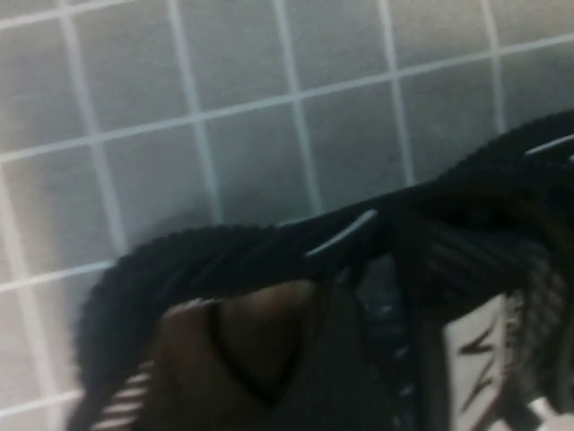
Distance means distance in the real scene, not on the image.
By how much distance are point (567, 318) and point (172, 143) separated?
14.5 cm

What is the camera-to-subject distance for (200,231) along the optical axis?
0.212 meters

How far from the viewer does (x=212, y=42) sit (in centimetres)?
20.5

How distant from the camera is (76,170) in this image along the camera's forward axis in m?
0.206

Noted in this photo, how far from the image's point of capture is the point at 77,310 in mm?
212

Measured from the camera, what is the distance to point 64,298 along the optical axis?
0.211 m

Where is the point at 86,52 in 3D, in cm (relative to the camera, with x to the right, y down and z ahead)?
(-7.2, -6.3, 20.2)

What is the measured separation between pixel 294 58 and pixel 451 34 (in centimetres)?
6.2

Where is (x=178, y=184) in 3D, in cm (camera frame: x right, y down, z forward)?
(-3.9, -1.4, 21.0)

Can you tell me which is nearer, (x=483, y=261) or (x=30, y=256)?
(x=483, y=261)

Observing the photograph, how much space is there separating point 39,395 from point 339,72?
0.172 m

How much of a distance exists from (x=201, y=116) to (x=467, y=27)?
10.9 cm

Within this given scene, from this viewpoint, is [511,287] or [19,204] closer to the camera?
[511,287]

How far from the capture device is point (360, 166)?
214 millimetres

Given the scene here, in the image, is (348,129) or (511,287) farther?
(348,129)

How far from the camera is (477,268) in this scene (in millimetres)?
122

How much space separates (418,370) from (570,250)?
0.062 meters

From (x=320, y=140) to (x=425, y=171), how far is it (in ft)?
0.145

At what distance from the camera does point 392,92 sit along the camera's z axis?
21.2cm

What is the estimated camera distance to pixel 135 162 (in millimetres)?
208

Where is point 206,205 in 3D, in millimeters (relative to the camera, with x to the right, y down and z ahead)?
(-28, -7, 211)
